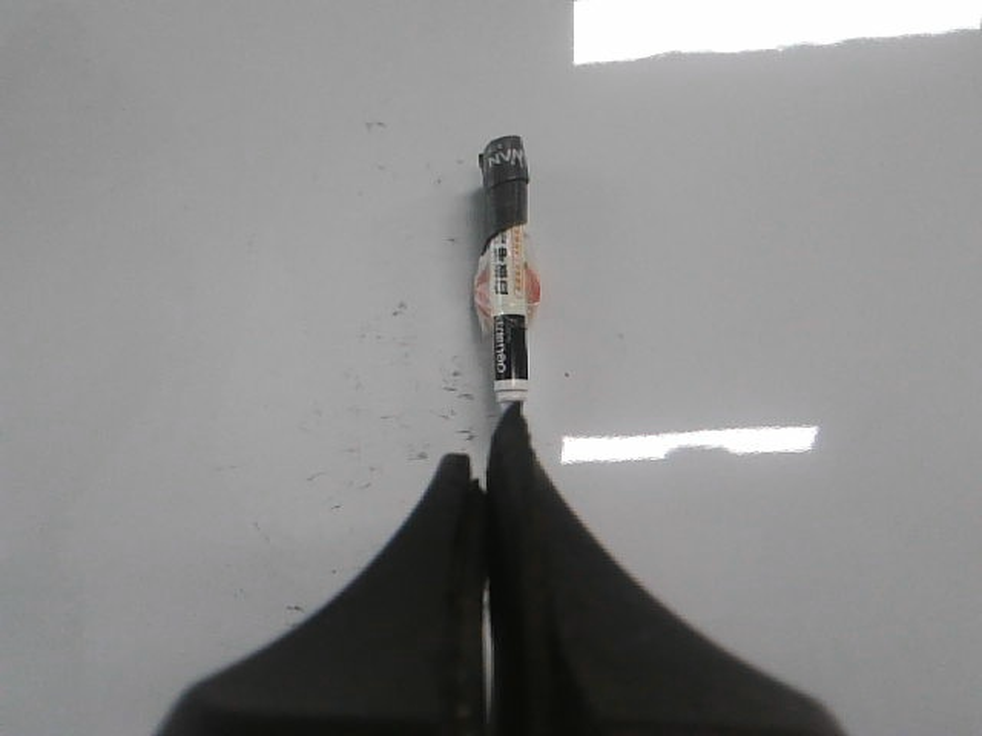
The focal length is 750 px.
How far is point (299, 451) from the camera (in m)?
0.334
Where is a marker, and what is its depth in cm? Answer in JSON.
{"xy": [502, 160], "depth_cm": 32.8}
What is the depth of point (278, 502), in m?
0.330
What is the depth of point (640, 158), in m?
0.356
